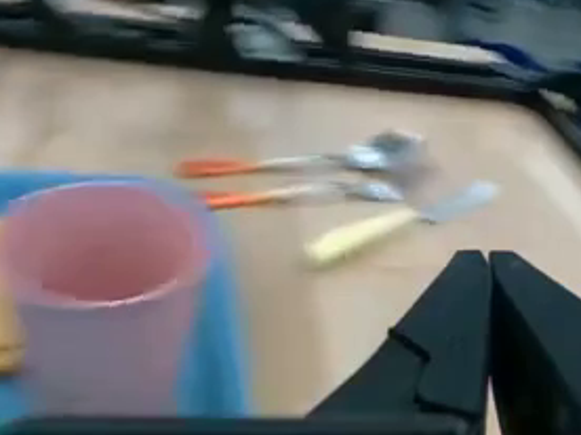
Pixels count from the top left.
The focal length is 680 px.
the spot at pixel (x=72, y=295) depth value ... 31.6 cm
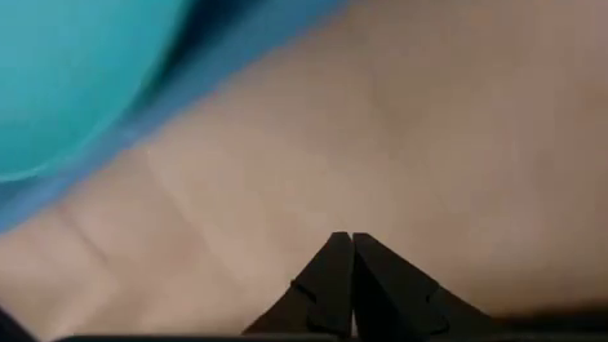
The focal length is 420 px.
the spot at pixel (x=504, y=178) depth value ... 12.4 cm
